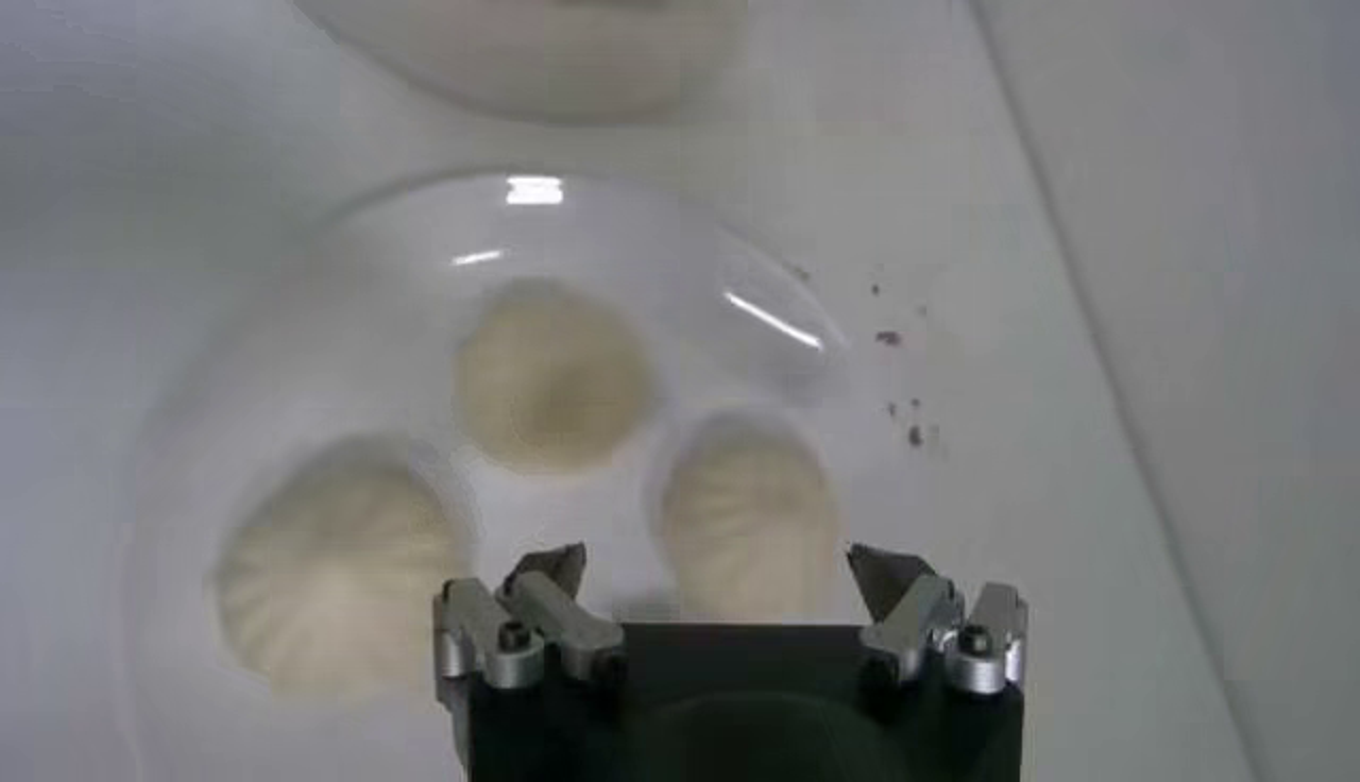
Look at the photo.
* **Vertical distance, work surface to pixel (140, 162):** 0.0 inches
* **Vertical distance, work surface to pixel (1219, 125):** 4.1 inches
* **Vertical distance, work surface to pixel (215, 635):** 0.6 inches
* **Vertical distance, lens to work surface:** 12.3 inches
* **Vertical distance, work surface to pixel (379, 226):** 1.0 inches
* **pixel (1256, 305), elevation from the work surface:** 3.5 inches
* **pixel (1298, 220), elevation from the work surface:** 4.7 inches
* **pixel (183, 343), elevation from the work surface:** 0.0 inches
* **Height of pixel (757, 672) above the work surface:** 7.5 inches
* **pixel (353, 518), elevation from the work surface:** 2.0 inches
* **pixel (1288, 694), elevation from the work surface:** 1.2 inches
